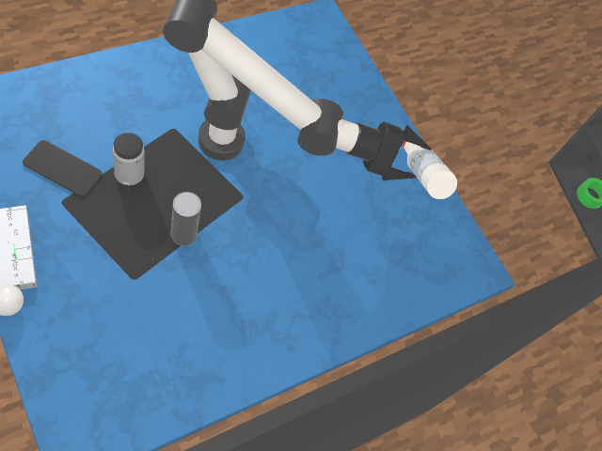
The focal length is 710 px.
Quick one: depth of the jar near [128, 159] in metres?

1.38

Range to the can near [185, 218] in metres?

1.33

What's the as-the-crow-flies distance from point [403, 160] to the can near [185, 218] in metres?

0.57

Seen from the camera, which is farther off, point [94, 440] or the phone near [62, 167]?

phone near [62, 167]

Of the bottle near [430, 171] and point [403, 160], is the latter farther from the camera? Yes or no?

Yes.

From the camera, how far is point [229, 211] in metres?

1.49

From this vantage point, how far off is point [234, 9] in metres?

2.75

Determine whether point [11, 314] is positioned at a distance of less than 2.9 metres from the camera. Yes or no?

Yes.

